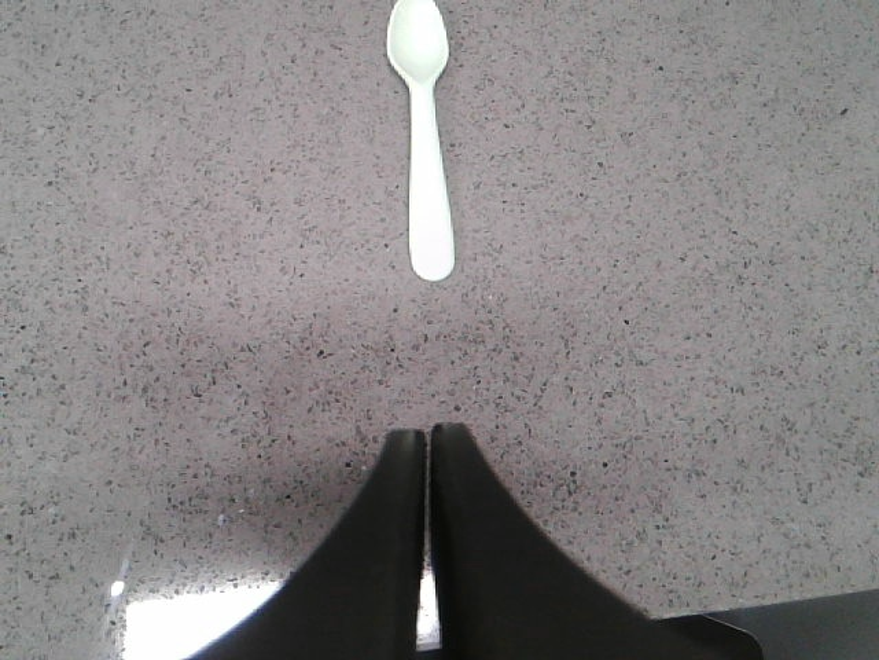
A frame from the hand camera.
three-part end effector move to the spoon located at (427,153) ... 5 millimetres right, then 16 millimetres up, then 240 millimetres forward.
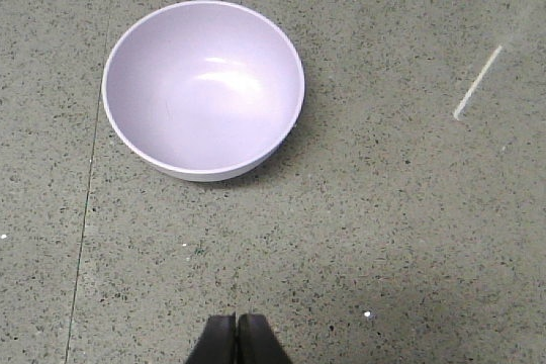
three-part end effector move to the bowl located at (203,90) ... 24 millimetres left, then 31 millimetres up, then 293 millimetres forward.
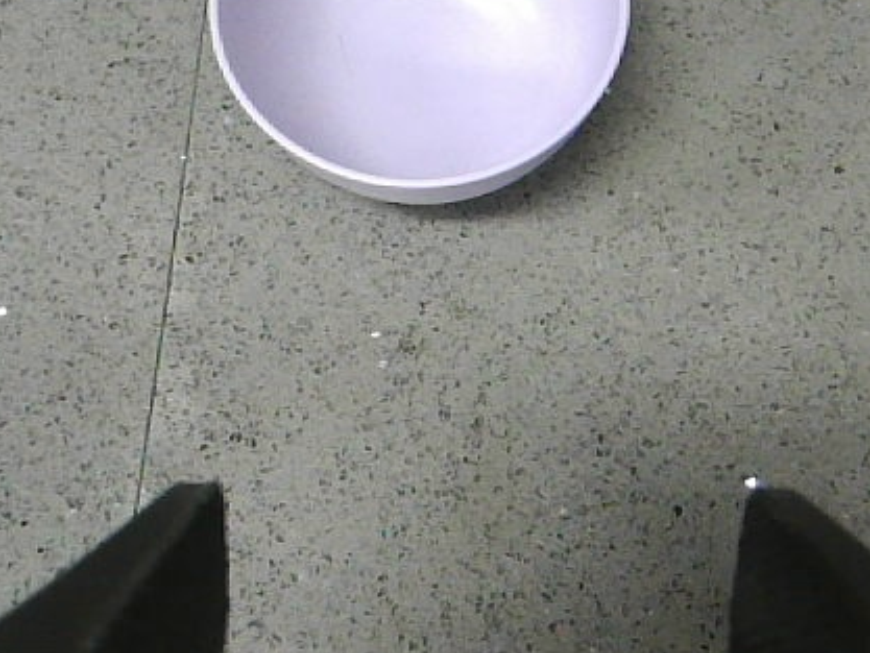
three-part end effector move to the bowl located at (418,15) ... 24 millimetres left, then 33 millimetres up, then 291 millimetres forward.
